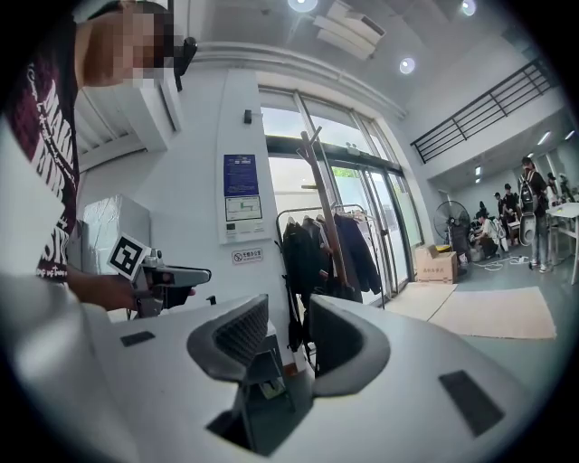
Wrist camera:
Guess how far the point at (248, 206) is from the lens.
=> approx. 111.2 centimetres
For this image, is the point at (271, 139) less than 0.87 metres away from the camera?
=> no
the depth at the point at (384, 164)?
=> approx. 252.0 centimetres
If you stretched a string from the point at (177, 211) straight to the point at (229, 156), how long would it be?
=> approx. 67.6 centimetres
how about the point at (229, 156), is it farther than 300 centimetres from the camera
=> no
